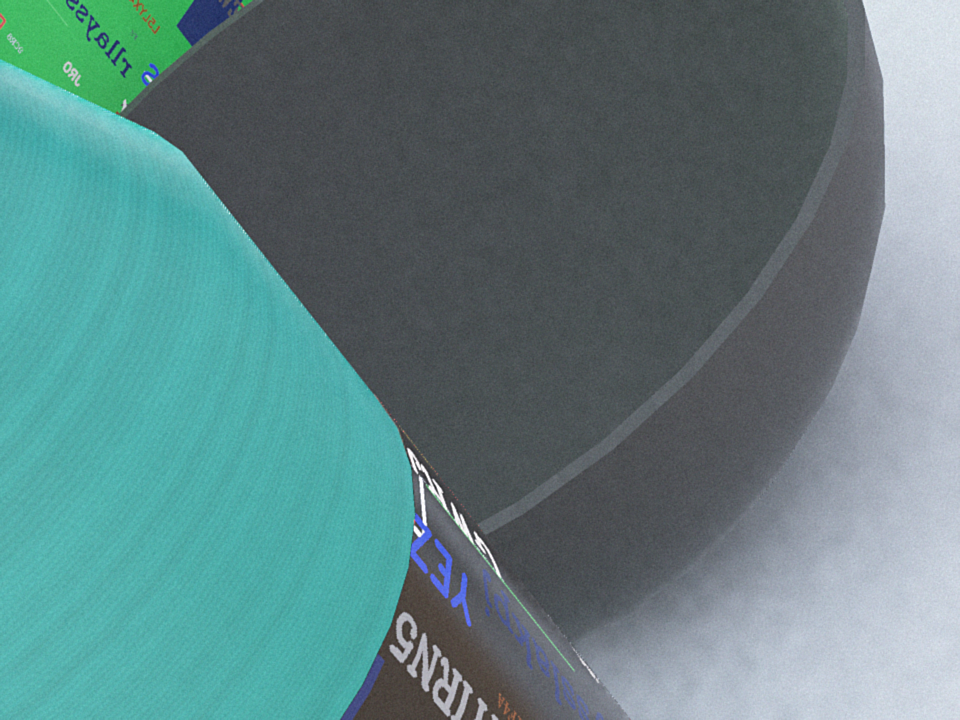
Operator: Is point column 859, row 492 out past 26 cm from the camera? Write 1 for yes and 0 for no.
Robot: 1
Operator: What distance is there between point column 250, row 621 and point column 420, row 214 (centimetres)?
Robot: Approx. 29.8 cm
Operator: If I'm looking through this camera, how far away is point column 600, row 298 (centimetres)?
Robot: Approx. 48.0 cm
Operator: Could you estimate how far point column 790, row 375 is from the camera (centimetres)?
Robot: Approx. 36.7 cm
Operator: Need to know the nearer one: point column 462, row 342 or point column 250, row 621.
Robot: Point column 250, row 621
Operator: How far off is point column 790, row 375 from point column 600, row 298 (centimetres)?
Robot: Approx. 11.7 cm
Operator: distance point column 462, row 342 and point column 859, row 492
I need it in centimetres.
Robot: Approx. 10.6 cm
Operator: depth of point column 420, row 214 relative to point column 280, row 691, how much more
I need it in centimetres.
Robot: Approx. 29.0 cm
